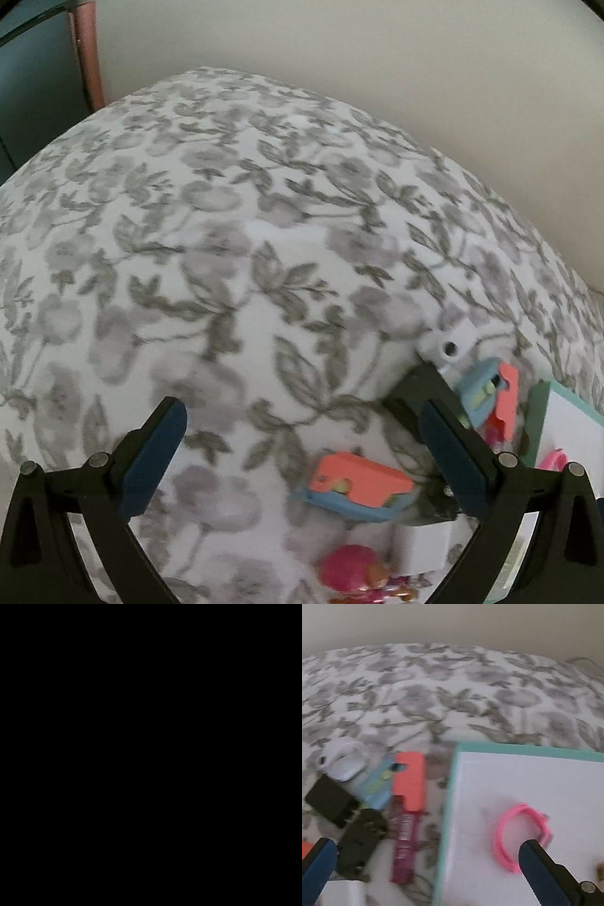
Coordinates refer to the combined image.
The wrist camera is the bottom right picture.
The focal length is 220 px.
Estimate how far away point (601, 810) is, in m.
0.184
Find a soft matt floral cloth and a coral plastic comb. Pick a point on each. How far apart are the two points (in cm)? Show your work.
Soft matt floral cloth: at (458, 692), depth ≈ 31.3 cm
Coral plastic comb: at (409, 781), depth ≈ 22.3 cm
Gap in the image plane ≈ 14.7 cm
Depth gap = 31.3 - 22.3 = 9.0 cm
Distance = √(gap in the image plane² + depth gap²) = √(14.7² + 9.0²) = 17.2 cm
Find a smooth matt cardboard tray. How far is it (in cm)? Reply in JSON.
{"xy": [558, 752], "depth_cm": 20.5}
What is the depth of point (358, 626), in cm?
45.1
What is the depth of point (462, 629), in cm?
39.2
